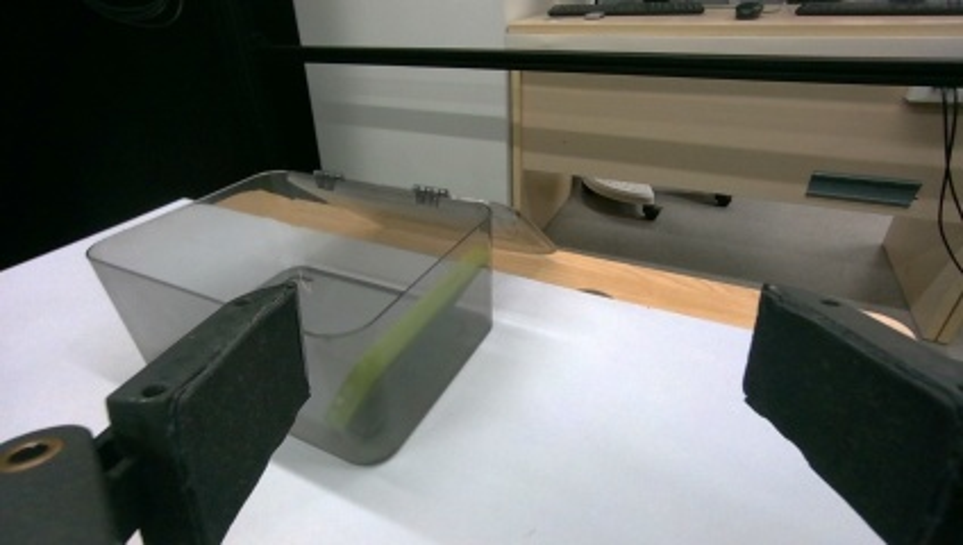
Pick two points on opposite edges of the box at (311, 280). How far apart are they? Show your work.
Actual span ≈ 25.1 cm
Endpoints: (172, 211), (467, 359)
Span in the image = √((467 - 172)² + (359 - 211)²) = 330 px
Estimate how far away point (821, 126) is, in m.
1.123
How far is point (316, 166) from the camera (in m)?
1.631
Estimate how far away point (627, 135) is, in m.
1.332
